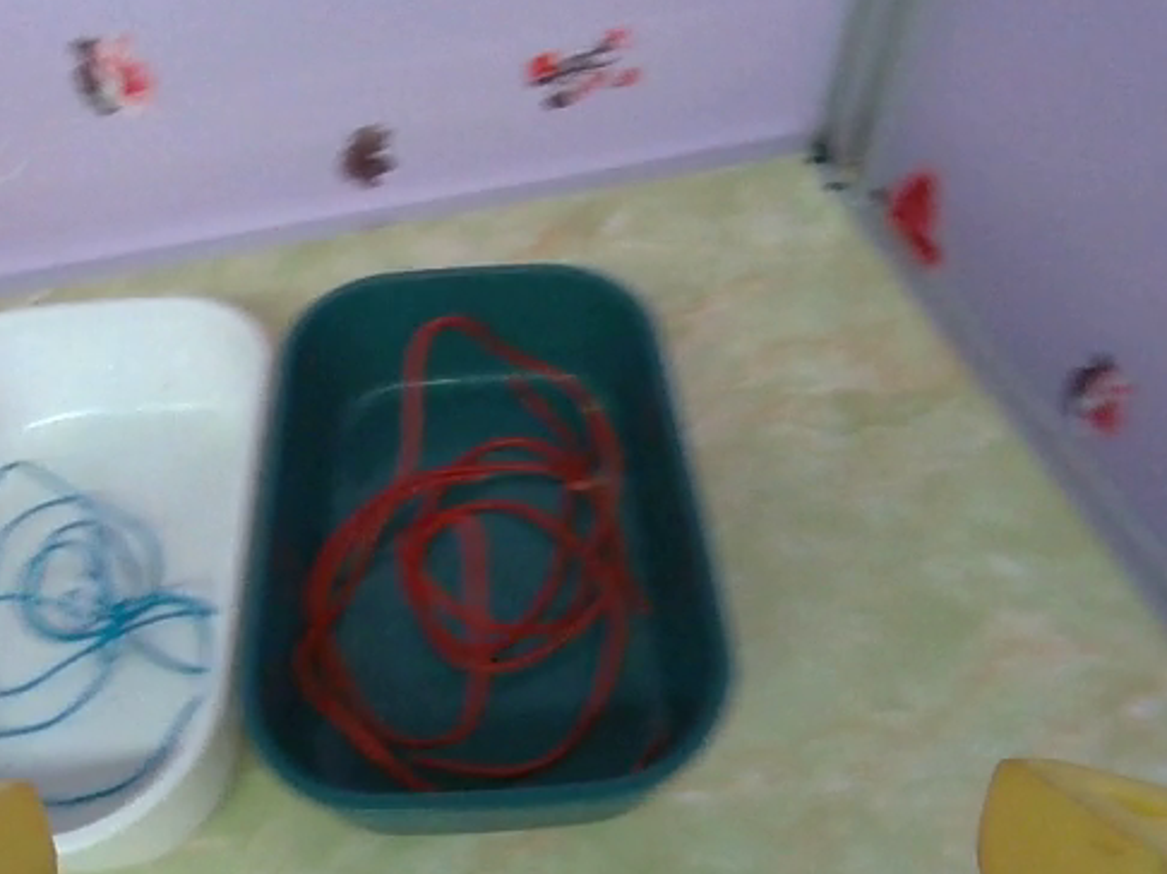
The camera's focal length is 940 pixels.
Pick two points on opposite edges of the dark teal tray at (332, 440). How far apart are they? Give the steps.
Actual span: about 16.3 cm
Opposite edges: (250, 562), (705, 535)
Span in pixels = sqrt((705 - 250)^2 + (562 - 535)^2) = 456 px
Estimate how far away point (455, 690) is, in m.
0.369
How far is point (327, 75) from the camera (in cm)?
52.3
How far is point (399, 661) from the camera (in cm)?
37.7
